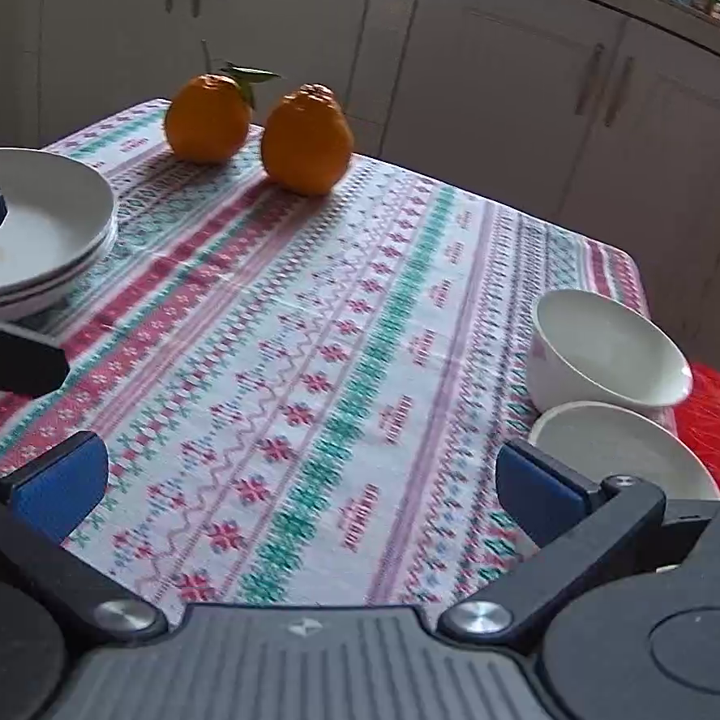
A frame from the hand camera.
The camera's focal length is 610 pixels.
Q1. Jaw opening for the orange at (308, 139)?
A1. I'd say 7.6 centimeters.

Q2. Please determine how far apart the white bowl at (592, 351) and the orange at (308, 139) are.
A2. About 27.7 centimeters apart.

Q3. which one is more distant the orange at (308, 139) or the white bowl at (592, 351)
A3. The orange is further.

